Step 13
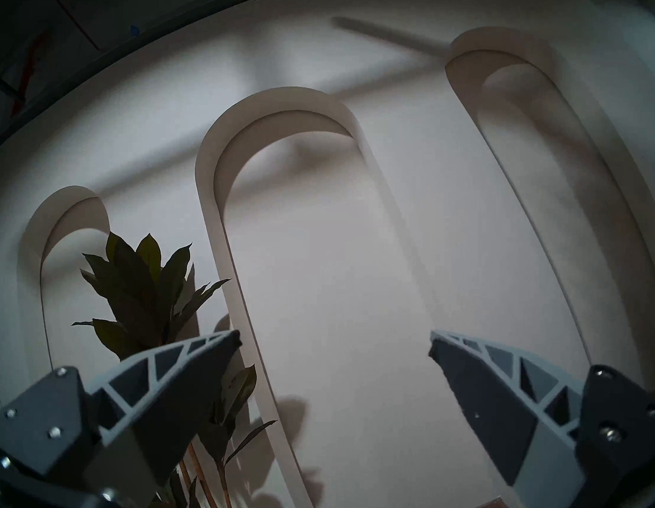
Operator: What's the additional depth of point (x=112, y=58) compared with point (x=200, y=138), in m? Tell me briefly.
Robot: About 0.23 m further away.
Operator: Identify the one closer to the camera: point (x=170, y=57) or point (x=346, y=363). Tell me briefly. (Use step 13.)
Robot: I'd say point (x=346, y=363).
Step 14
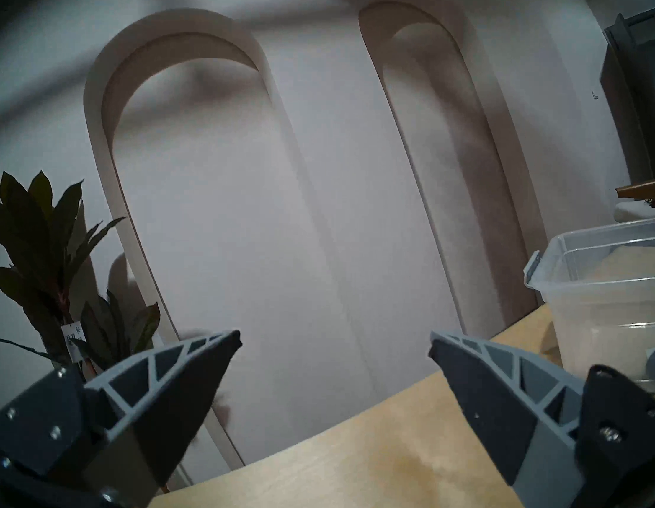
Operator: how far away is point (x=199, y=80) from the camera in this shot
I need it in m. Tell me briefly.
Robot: It's 1.28 m away.
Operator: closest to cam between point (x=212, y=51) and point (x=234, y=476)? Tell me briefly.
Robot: Point (x=234, y=476).
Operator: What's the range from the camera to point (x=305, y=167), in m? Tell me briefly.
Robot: The depth is 1.24 m.
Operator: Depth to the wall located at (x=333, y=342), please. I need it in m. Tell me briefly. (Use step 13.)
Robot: About 1.27 m from the camera.
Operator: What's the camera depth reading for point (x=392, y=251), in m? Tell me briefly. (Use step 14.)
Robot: About 1.34 m from the camera.
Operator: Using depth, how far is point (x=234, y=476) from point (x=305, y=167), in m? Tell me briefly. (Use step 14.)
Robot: Roughly 1.11 m.
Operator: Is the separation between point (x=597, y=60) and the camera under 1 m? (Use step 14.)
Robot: No.
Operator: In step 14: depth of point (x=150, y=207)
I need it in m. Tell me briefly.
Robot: 1.24 m, roughly.
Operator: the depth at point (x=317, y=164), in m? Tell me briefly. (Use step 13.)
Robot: It's 1.45 m away.
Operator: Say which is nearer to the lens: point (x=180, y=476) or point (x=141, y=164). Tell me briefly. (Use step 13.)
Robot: Point (x=180, y=476) is in front.
